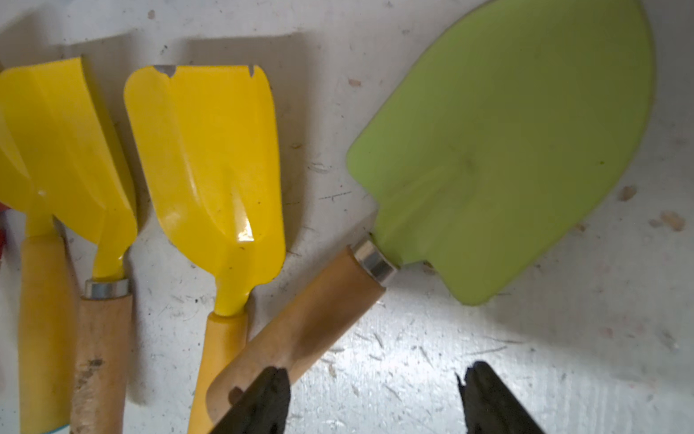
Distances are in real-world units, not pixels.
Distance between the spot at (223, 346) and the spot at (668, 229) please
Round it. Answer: 17 cm
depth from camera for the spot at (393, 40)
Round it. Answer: 11 cm
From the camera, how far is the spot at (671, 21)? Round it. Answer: 8 cm
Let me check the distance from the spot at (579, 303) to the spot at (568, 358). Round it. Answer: 2 cm
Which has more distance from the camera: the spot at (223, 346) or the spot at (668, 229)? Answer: The spot at (223, 346)
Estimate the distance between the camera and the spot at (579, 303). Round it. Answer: 10 cm
